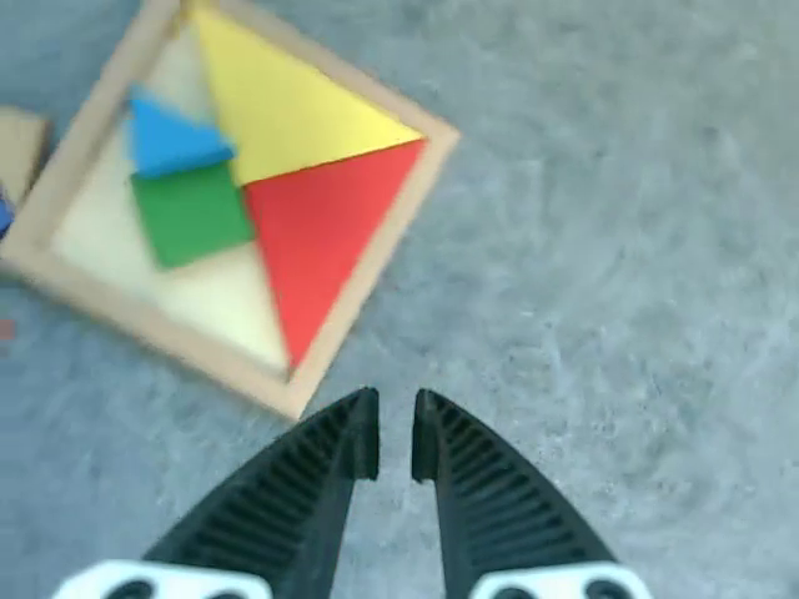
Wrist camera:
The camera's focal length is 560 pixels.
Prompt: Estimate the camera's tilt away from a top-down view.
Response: 4 deg.

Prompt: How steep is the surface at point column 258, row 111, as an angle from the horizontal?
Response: 1 deg.

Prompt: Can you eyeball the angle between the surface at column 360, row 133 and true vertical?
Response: 89 deg.

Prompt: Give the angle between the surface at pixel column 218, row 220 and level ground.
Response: 1 deg.

